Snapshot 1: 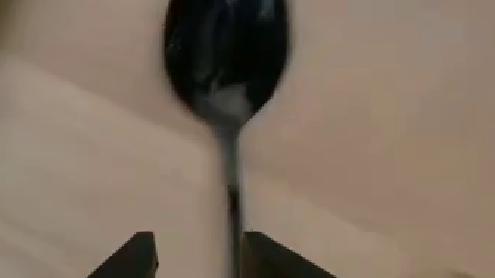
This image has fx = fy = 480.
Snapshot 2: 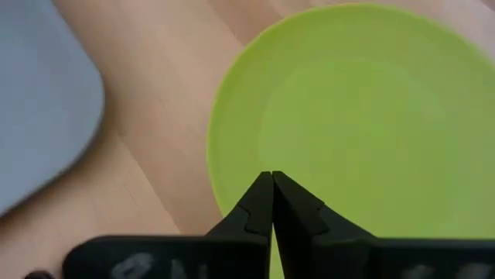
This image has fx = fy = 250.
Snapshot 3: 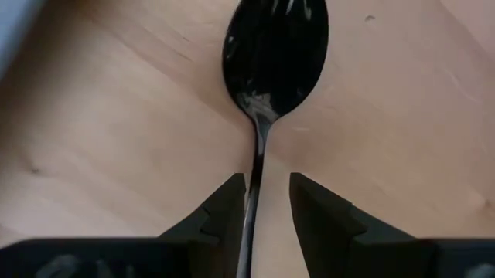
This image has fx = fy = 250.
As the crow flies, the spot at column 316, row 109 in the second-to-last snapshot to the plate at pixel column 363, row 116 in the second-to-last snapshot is 4.2 centimetres.
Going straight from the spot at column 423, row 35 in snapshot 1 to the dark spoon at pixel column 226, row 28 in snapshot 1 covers 6.6 centimetres.
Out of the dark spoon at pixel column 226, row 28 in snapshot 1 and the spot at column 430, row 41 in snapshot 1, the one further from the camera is the spot at column 430, row 41 in snapshot 1.
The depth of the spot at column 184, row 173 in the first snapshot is 15.1 centimetres.
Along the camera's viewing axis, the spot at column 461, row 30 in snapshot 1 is 17.0 centimetres out.
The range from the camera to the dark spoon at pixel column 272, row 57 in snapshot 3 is 9.9 centimetres.
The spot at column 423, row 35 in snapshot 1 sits 16.7 centimetres from the camera.
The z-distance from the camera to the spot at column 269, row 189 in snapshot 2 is 8.6 centimetres.
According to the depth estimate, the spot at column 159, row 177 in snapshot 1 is 14.9 centimetres from the camera.
